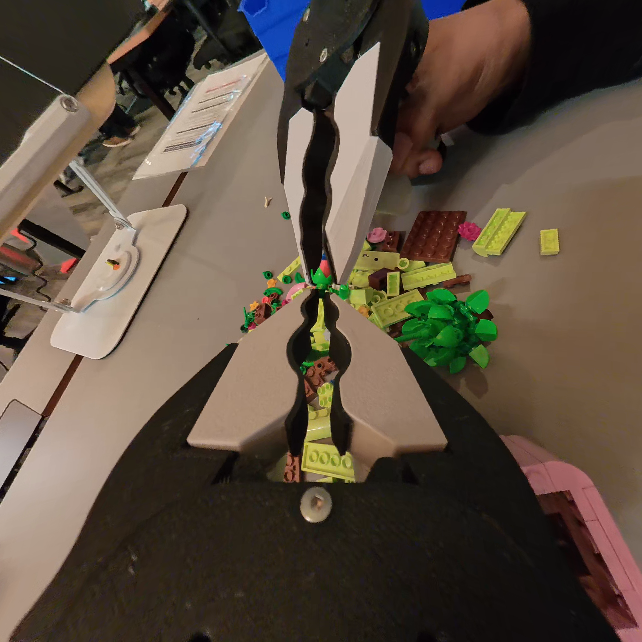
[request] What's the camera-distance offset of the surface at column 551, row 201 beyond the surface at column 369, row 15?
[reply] 5.4 centimeters
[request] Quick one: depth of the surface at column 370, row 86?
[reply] 11.6 centimeters
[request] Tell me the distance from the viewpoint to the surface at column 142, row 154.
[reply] 285.1 centimeters
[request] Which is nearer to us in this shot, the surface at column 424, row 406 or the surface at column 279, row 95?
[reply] the surface at column 424, row 406
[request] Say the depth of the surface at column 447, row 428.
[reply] 6.8 centimeters
